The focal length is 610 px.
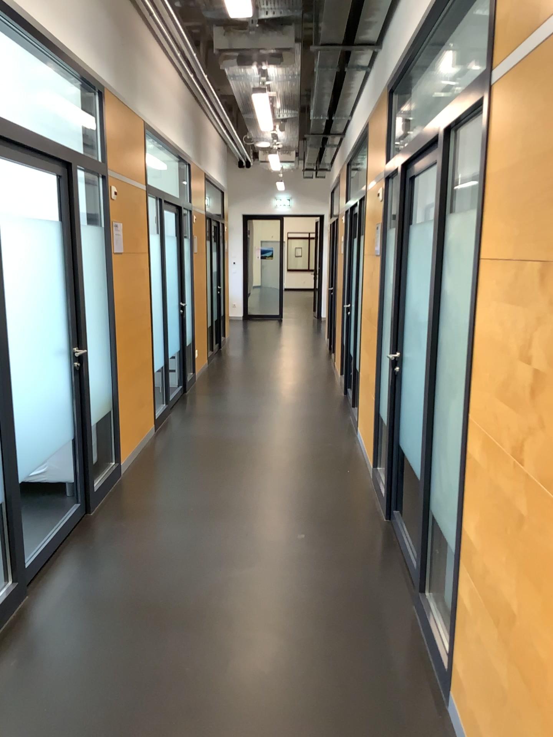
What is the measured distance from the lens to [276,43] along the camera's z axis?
444cm

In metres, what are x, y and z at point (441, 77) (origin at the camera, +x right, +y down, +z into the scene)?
(1.14, -1.95, 4.22)

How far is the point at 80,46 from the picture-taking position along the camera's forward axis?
3.54m

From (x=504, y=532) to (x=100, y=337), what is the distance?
3.17 m

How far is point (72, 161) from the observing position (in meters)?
3.34

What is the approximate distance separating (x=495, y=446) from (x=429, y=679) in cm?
115

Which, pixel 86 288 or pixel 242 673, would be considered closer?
pixel 242 673

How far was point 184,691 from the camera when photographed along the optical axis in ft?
7.31

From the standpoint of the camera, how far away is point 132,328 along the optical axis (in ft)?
14.7

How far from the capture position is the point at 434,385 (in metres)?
2.36

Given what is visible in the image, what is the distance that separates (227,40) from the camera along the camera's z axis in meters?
4.50

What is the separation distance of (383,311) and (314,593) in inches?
74.5

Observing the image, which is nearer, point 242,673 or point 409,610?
point 242,673

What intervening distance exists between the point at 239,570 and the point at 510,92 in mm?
2437

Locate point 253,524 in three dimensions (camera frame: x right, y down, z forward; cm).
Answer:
(-13, 96, 359)

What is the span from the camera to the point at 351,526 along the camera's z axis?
11.7 feet

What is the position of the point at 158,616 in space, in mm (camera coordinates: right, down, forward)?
(-512, 1120, 2676)

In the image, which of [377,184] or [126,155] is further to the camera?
[126,155]

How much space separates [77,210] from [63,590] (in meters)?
2.04

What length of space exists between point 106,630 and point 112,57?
11.5ft

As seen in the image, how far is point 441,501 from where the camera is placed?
226 centimetres

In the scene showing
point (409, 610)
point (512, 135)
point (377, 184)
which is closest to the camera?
point (512, 135)

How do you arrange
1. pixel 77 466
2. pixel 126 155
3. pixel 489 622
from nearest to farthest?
1. pixel 489 622
2. pixel 77 466
3. pixel 126 155
